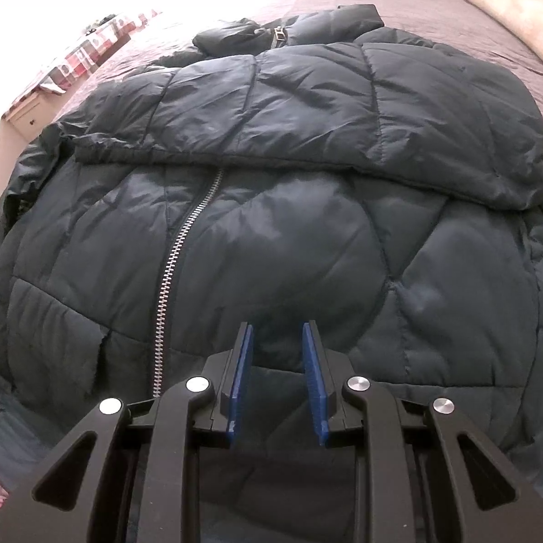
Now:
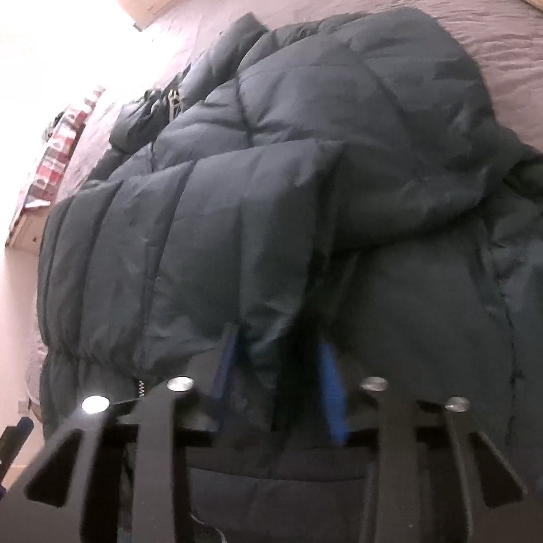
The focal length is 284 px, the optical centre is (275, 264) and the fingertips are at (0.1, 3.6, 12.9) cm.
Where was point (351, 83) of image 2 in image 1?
[462, 94]
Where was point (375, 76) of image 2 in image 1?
[477, 99]
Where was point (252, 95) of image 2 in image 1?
[379, 60]
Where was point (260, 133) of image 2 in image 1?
[383, 87]
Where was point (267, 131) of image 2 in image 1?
[391, 88]
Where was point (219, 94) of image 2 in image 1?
[343, 47]
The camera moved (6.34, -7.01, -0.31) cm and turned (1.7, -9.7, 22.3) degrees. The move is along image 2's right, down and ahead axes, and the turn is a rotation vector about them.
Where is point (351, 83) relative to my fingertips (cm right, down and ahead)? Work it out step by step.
In image 1: (462, 94)
Lens distortion: too large to triangulate
Estimated depth: about 14.1 cm
Right of the camera: about 4.6 cm
Down from the camera: about -10.9 cm
From the fingertips = (right, down, depth) - fingertips = (4.6, -10.9, 14.1) - (0.1, 3.6, 12.9) = (4.5, -14.5, 1.2) cm
Would closing now pinch that exact spot? no
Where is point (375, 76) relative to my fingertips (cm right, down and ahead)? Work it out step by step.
In image 1: (477, 99)
Lens distortion: too large to triangulate
Estimated depth: about 13.6 cm
Right of the camera: about 6.0 cm
Down from the camera: about -11.4 cm
From the fingertips = (right, down, depth) - fingertips = (6.0, -11.4, 13.6) - (0.1, 3.6, 12.9) = (5.9, -15.0, 0.7) cm
Would closing now pinch that exact spot? no
